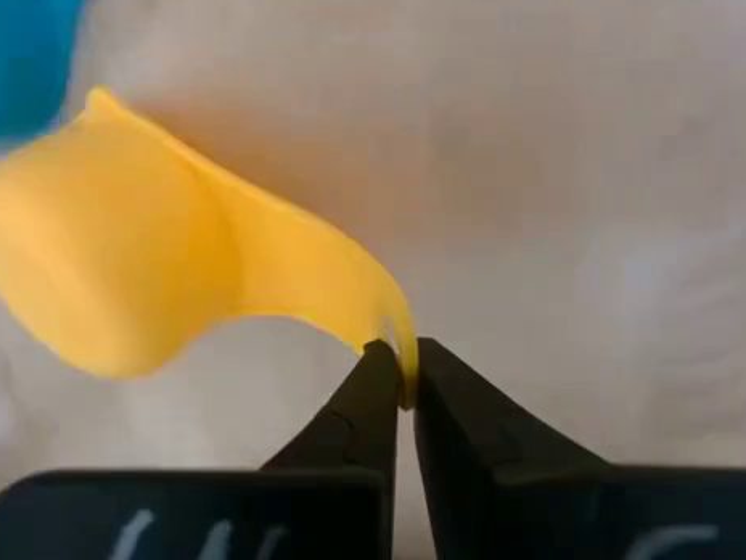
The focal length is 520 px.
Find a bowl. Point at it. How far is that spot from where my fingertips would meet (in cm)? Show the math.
Where the fingertips would meet: pixel (395, 363), depth ~ 10.9 cm
Bowl: pixel (102, 279), depth ~ 12.1 cm
Ahead = object depth - fingertip depth = 12.1 - 10.9 = 1.2 cm
Right of the fingertips ~ -6.7 cm
Down from the fingertips ~ -1.7 cm
Total distance = sqrt(ahead**2 + right**2 + down**2) = sqrt(1.2**2 + (-6.7)**2 + (-1.7)**2) = 7.0 cm
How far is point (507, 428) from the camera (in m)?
0.068
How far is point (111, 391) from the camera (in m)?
0.205
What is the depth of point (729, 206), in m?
0.119
